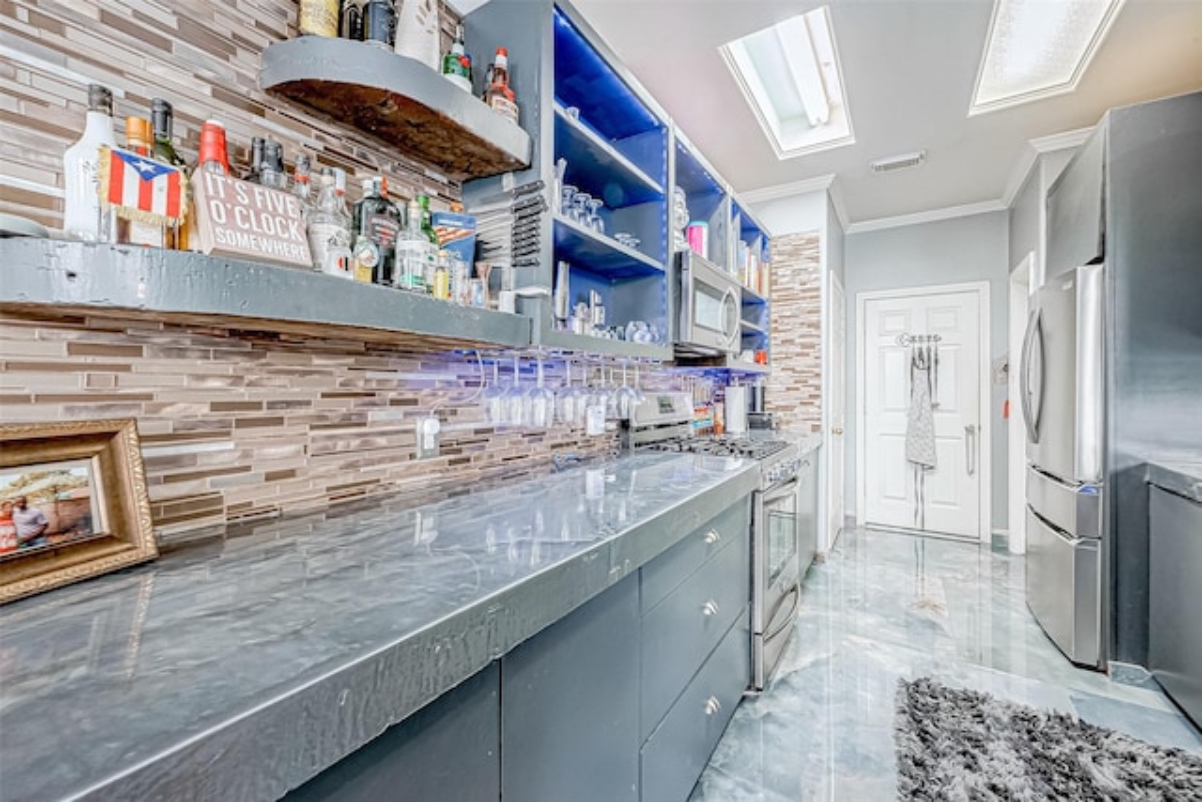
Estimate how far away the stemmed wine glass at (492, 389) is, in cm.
167.1
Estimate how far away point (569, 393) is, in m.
1.937
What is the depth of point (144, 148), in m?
0.791
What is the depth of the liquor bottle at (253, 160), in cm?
102.2
